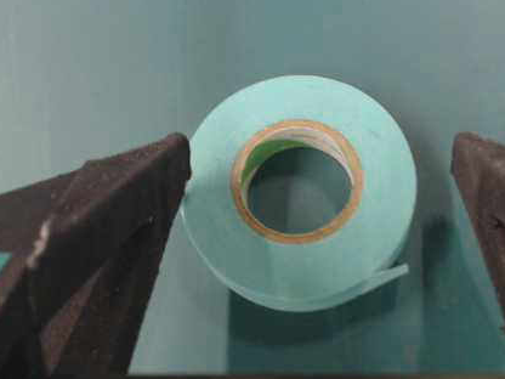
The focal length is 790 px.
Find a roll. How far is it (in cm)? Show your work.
Position in the image: (316, 270)
Opposite edges: (286, 310), (312, 77)
Span in the image = √((312 - 286)² + (310 - 77)²) = 234 px
True span ≈ 5.4 cm
Depth = focal length · true span / span in the image = 790 · 5.4 / 234 = 18.2 cm
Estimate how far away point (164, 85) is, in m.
0.201
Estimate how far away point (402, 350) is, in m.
0.169
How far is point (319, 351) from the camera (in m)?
0.170
